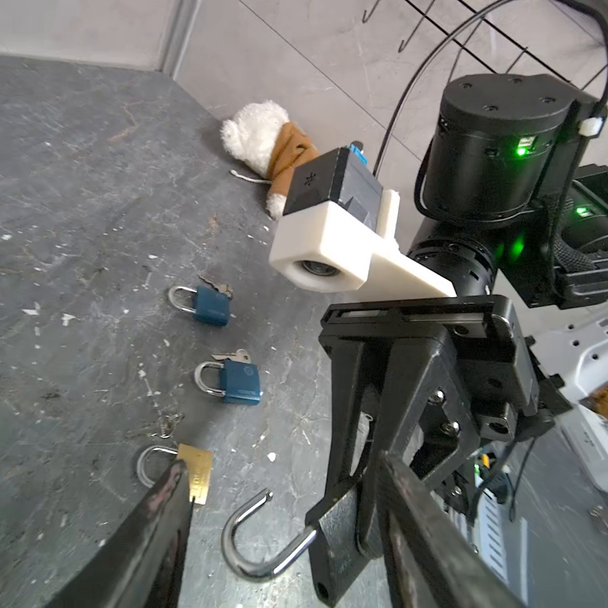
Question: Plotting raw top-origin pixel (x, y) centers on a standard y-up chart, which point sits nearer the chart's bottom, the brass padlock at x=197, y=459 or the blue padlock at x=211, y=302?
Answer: the blue padlock

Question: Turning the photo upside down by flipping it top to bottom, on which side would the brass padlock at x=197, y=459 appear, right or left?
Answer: left

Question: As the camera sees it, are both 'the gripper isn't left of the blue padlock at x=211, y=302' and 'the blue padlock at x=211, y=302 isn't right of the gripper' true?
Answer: yes

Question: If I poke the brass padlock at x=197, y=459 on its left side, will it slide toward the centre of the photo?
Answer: yes

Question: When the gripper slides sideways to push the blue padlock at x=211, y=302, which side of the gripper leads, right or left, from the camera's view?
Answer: left

